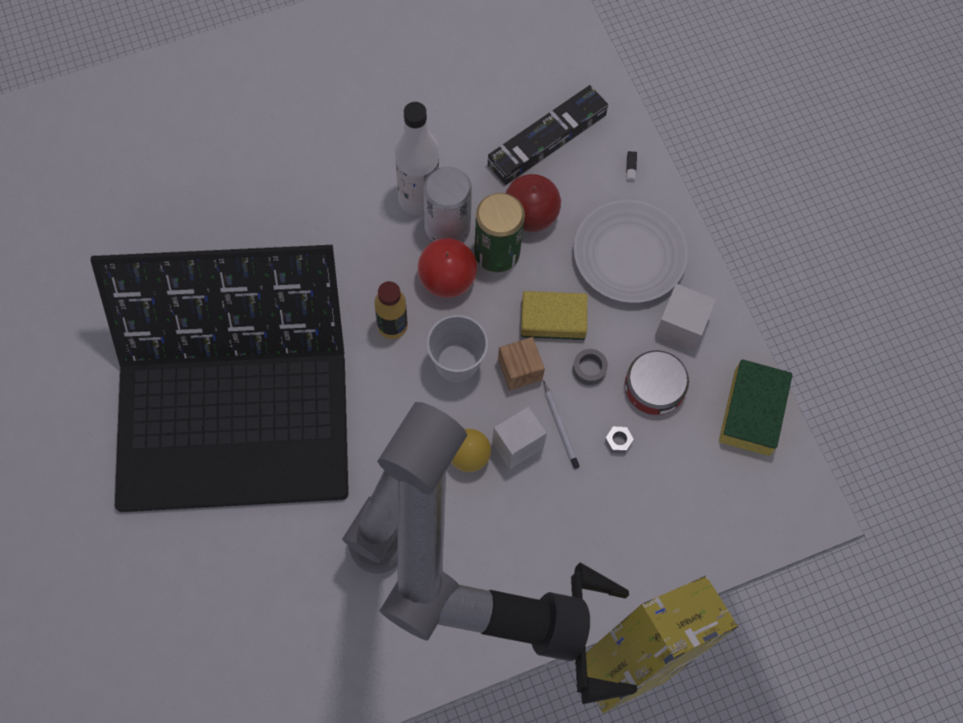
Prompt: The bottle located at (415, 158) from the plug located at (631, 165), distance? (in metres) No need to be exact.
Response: Around 0.4 metres.

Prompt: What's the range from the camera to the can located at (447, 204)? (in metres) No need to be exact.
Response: Around 1.7 metres.

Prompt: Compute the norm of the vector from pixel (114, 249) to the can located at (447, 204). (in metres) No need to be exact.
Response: Around 0.5 metres.

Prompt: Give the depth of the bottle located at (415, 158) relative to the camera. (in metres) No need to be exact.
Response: Around 1.7 metres.

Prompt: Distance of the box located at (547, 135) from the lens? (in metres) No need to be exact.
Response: Around 1.9 metres.

